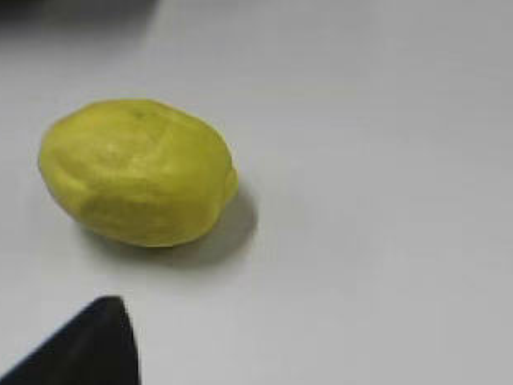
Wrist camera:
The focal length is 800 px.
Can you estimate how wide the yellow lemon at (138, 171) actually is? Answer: Roughly 0.086 m.
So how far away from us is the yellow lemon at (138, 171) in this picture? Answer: About 0.346 m.
